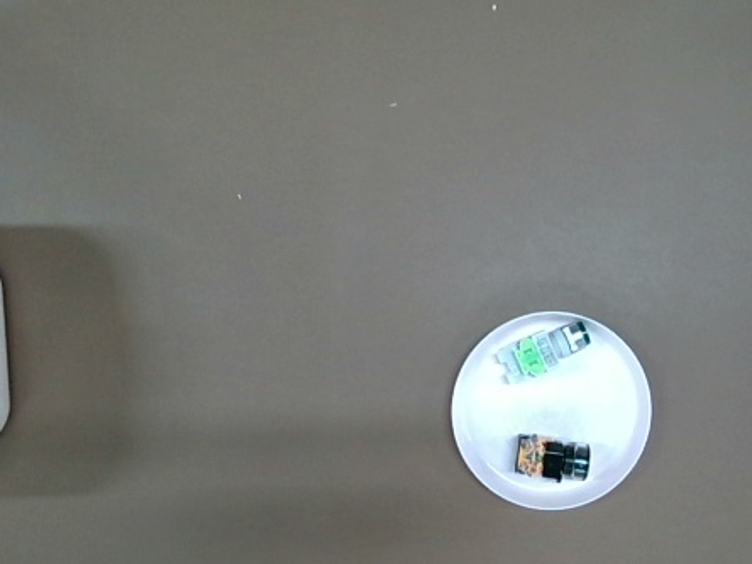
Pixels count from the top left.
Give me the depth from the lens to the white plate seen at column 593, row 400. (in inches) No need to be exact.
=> roughly 24 inches
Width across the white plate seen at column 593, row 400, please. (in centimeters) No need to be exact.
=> roughly 19 centimeters
